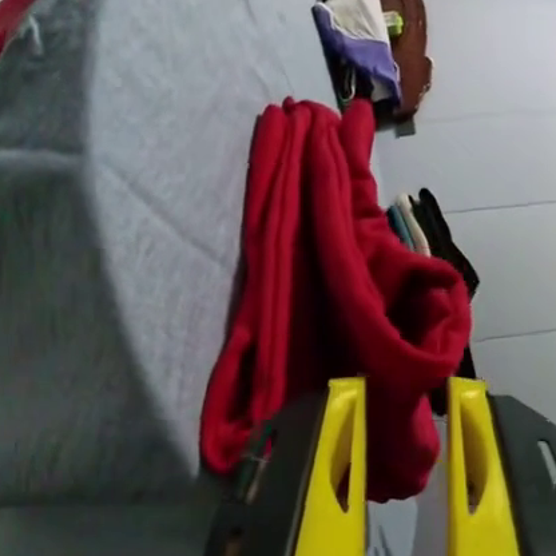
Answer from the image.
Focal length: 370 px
The real-world distance between the spot at pixel [425, 66] and the spot at pixel [217, 115] is approximately 214 cm.
From the viewpoint of this photo, the spot at pixel [497, 250] is 140 cm away.
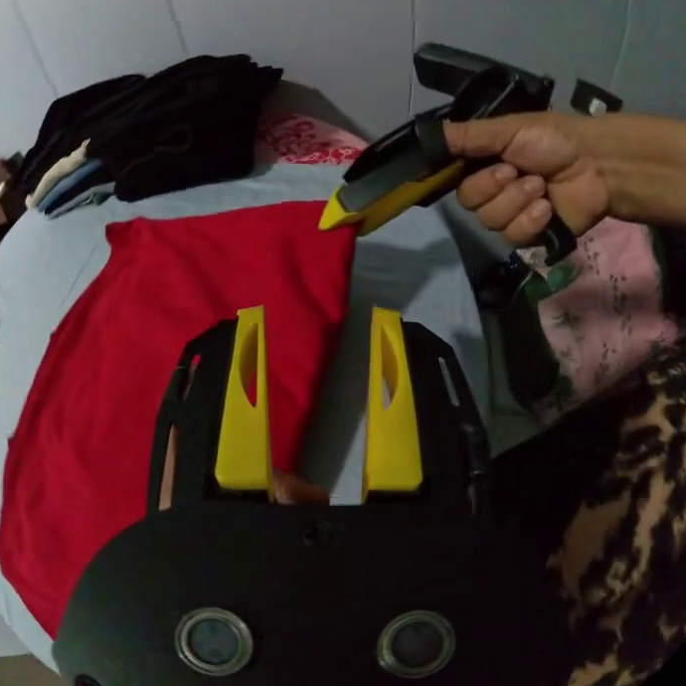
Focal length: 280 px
The real-world distance between the spot at pixel [384, 529] and the spot at pixel [243, 527] is approximately 3 cm.
From the viewpoint of this photo, the spot at pixel [410, 528] is 5 cm away.
